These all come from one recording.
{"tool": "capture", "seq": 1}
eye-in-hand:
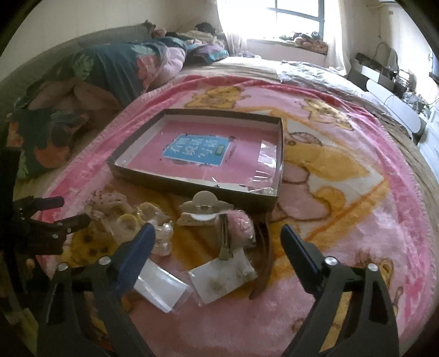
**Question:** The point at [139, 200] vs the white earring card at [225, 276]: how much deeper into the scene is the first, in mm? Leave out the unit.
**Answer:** 98

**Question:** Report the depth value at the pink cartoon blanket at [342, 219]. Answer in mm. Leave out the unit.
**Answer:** 199

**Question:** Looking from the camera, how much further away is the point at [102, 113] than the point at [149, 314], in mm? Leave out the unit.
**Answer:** 369

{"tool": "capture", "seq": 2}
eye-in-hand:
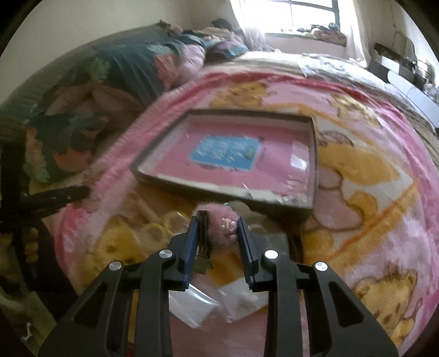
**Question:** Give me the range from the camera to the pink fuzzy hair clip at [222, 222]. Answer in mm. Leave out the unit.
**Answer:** 99

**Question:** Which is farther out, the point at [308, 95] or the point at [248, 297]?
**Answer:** point at [308, 95]

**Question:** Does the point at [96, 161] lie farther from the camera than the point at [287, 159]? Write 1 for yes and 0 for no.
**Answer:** 1

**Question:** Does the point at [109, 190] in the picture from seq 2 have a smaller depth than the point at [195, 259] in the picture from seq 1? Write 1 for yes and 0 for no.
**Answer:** 0

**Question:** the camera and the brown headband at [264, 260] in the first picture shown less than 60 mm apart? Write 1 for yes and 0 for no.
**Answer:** 0

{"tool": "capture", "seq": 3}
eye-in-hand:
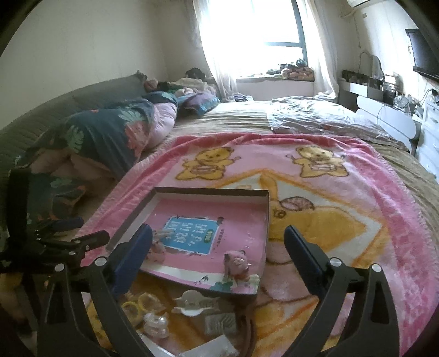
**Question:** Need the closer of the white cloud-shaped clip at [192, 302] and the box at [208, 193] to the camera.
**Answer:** white cloud-shaped clip

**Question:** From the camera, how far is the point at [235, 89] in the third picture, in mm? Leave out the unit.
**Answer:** 2404

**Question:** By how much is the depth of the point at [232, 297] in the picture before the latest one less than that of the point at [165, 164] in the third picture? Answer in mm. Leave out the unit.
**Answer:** 488

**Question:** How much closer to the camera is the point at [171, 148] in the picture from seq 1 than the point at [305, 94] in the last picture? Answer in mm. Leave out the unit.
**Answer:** 1892

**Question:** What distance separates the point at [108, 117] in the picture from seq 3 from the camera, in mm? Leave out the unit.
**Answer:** 498

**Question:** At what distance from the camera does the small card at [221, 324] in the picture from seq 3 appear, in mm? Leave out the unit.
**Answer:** 159

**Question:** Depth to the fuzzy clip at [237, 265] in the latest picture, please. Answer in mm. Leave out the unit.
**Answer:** 229

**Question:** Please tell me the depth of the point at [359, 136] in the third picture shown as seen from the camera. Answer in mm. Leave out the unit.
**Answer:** 562

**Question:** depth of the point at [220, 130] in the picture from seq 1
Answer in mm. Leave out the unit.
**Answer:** 368

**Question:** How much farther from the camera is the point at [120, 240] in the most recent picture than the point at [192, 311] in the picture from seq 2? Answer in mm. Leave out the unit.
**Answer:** 184

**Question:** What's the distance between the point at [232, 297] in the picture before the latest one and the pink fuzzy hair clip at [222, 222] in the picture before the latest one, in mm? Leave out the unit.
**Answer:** 90

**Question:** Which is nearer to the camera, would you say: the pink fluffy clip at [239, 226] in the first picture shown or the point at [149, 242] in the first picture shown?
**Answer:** point at [149, 242] in the first picture shown

